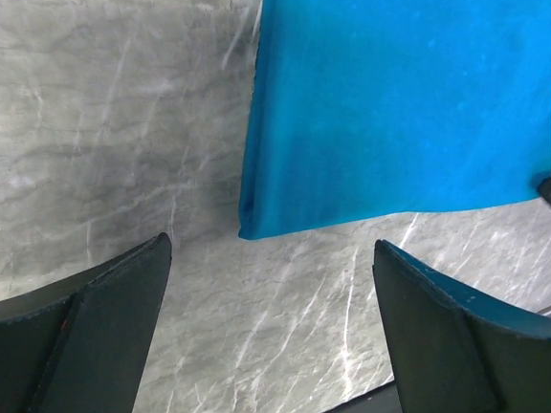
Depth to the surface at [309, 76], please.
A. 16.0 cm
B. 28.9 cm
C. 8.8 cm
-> A.
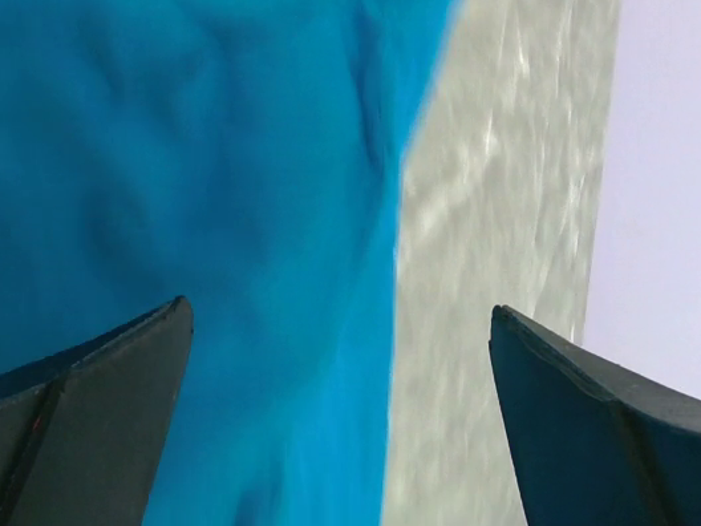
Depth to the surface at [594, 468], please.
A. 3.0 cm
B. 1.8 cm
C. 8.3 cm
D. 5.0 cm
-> C.
